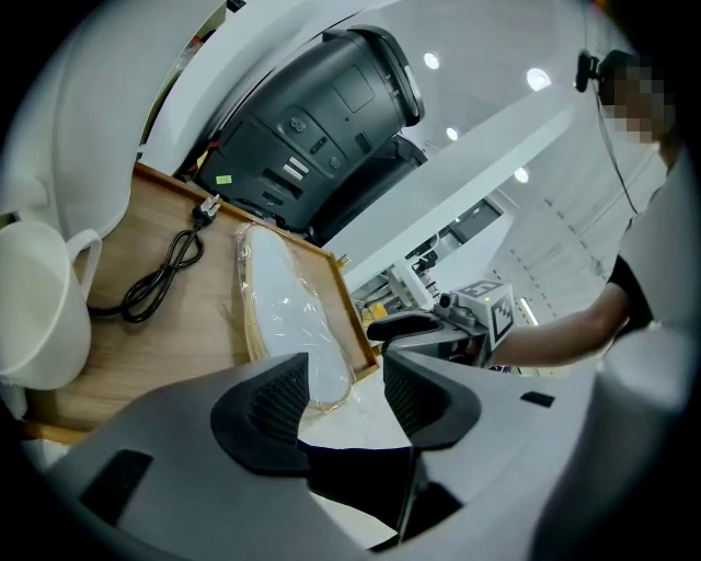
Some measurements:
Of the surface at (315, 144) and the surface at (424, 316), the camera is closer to the surface at (424, 316).
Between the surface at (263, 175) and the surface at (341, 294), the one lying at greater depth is the surface at (263, 175).
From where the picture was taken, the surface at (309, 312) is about 21.6 centimeters away.
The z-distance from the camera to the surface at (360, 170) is 100.0 centimeters.
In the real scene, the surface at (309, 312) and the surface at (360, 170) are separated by 110.2 centimeters, point to point.
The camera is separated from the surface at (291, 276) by 23.7 centimeters.
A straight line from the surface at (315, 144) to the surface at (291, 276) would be 60.5 centimeters long.
